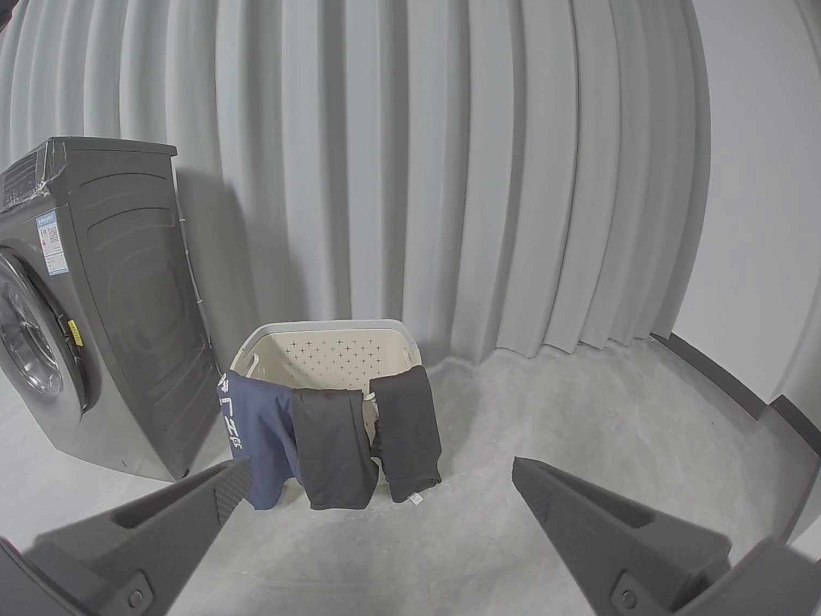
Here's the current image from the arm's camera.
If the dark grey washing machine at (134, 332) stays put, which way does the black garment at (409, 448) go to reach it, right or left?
left
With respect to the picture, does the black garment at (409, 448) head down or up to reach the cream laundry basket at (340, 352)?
up
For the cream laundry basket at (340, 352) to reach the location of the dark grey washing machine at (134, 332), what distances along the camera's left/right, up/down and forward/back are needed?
left 0.438 meters, up 0.059 meters, back 0.236 meters
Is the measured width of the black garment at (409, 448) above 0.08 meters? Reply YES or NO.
YES
